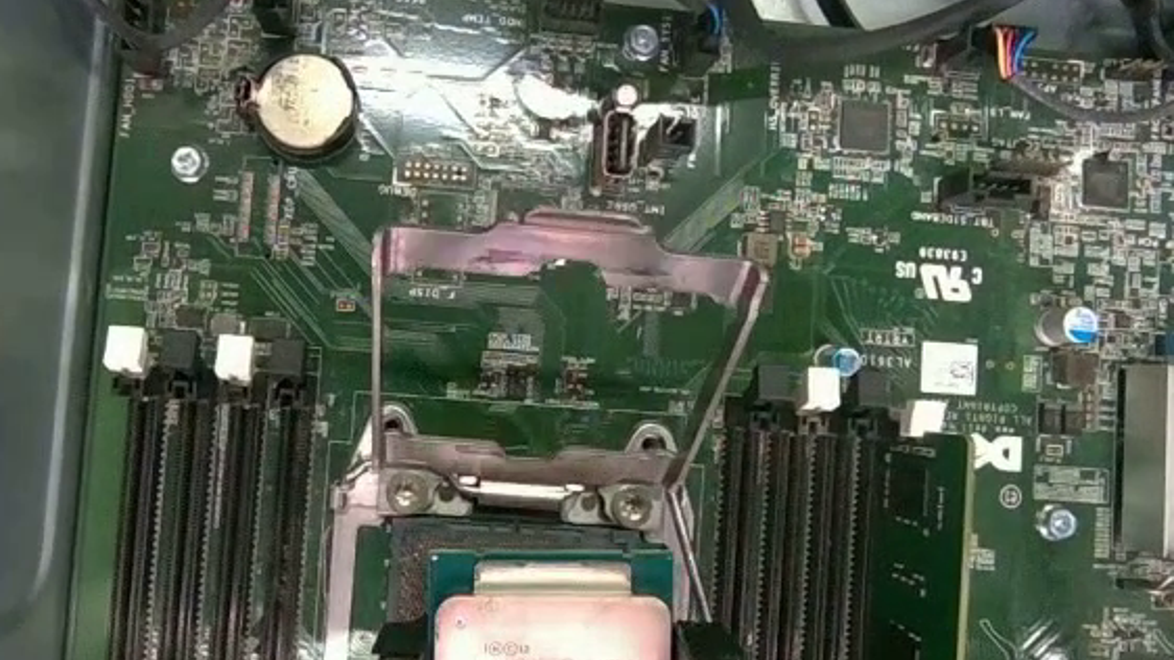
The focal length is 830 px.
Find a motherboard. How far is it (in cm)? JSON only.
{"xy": [847, 299], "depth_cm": 18.4}
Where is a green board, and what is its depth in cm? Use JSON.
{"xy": [809, 174], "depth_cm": 18.4}
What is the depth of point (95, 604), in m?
0.168
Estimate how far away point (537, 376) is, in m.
0.178
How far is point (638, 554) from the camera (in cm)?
15.0
